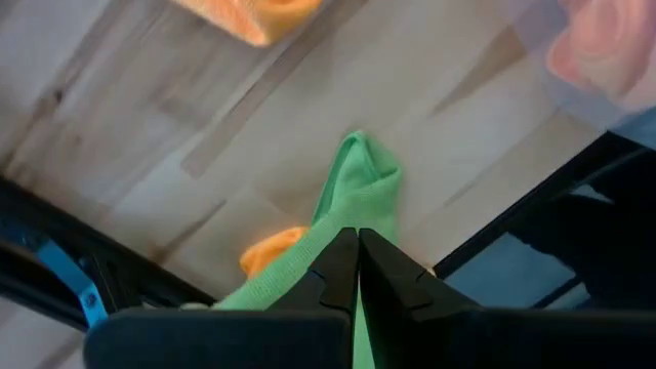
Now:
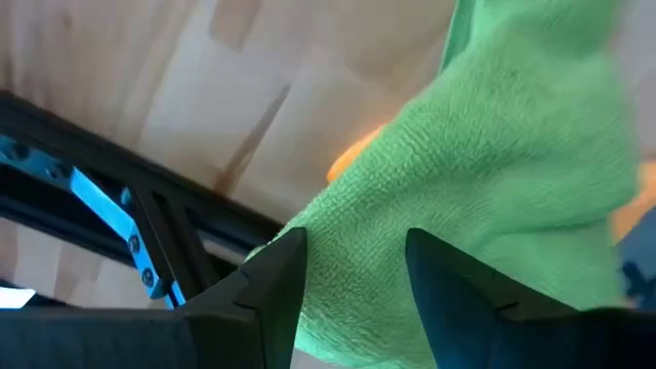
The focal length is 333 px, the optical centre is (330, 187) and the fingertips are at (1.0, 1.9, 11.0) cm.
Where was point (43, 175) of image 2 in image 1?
[20, 244]
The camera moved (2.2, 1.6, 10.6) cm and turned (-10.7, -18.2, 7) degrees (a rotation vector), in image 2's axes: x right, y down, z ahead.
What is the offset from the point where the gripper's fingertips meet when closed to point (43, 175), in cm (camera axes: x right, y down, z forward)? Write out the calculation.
Same point in image 1: (20, 244)
Lens distortion: small
Without the rotation = (20, 244) rotated by (10.7, 18.2, -7) degrees = (184, 200)
Disparity in x = 184 − 43 = 141 px
Pixels from centre = 184 − 330 = -146 px
Depth = (focal length × move right − pixels from centre × move ahead) ÷ disparity = (333 × 2.2 − (-146) × 10.6) ÷ 141 = (732.6 − (-1547.6)) ÷ 141 = 2280.2 ÷ 141 = 16.2 cm
Right of the camera ≈ -14.2 cm
Down from the camera ≈ -0.6 cm
From the fingertips = (right, down, depth) − fingertips = (-14.2, -0.6, 16.2) − (1.0, 1.9, 11.0) = (-15.2, -2.5, 5.2) cm
If I closed now, would that point be between the fingertips? no
